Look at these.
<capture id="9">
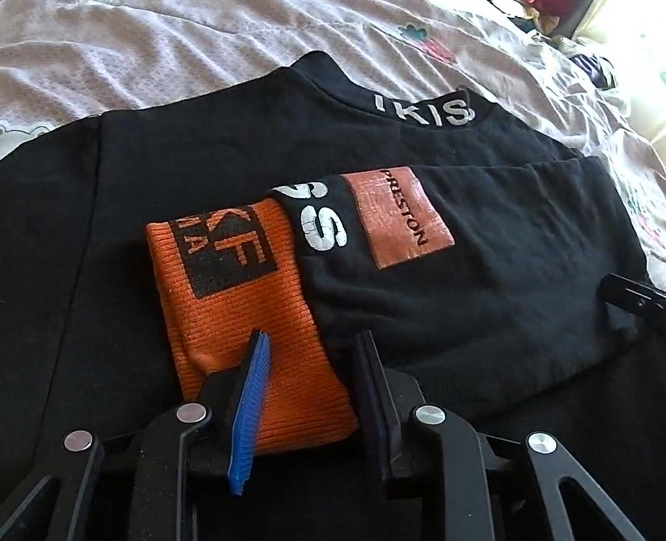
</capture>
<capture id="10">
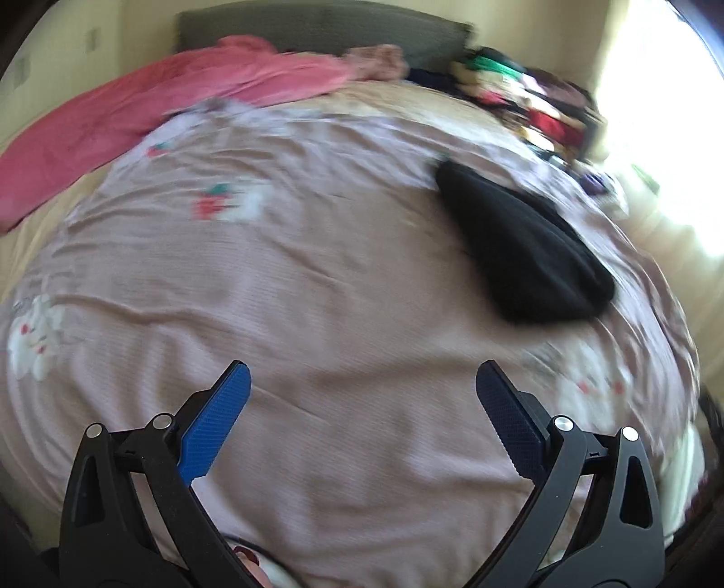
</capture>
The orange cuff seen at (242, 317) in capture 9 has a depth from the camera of 11.5 cm.
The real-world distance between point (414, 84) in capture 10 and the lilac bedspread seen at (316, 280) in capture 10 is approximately 174.8 cm.
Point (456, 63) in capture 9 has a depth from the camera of 31.0 cm.
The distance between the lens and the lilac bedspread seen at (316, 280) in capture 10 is 23.6 cm.
